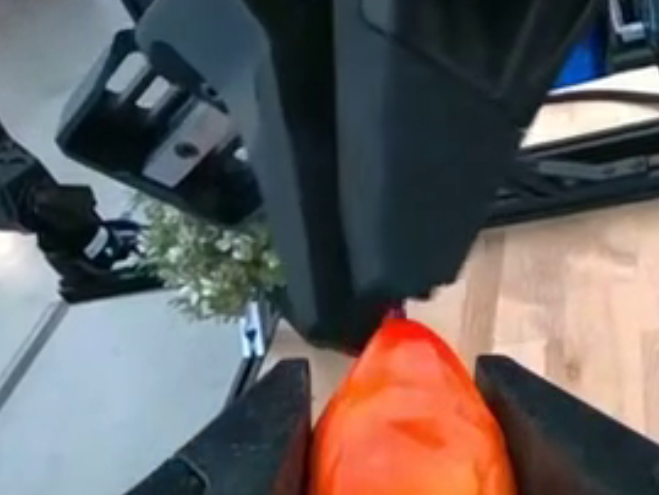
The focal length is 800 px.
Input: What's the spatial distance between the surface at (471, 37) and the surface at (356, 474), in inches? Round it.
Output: 3 in
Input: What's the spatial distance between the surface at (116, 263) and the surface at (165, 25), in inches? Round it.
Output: 26 in
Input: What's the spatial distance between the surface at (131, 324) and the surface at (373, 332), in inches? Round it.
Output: 93 in
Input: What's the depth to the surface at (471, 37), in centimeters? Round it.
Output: 12 cm
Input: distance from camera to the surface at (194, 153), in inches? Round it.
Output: 8 in
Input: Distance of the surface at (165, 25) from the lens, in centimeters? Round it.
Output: 16 cm
